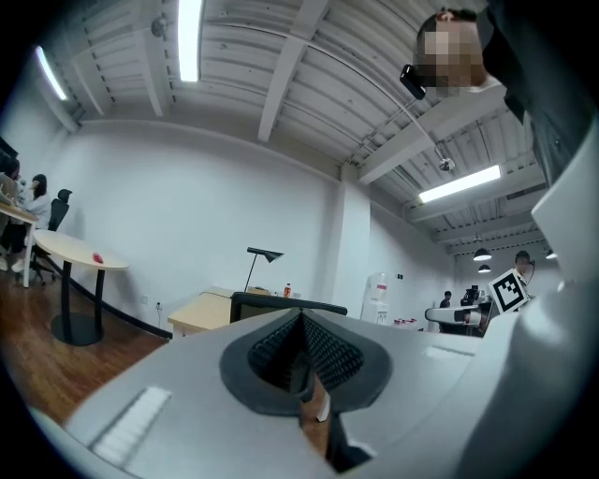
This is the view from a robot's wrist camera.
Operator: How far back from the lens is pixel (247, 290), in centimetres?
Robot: 139.1 cm.
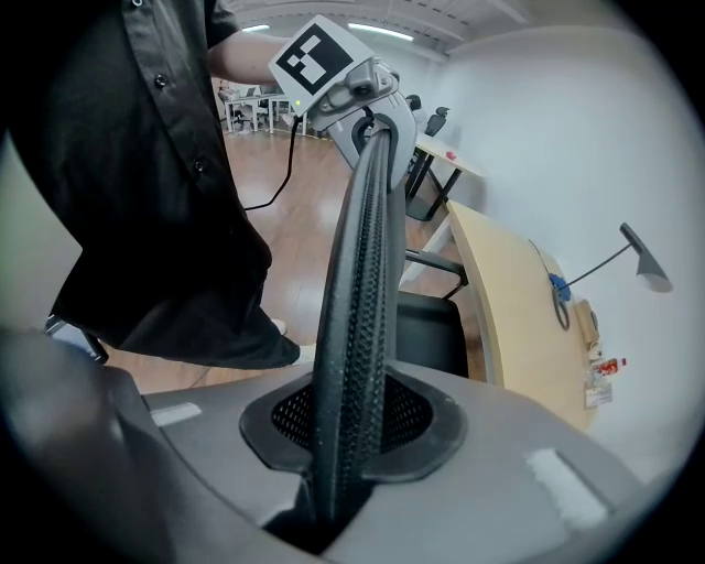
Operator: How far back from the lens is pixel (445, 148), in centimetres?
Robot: 136.1 cm.
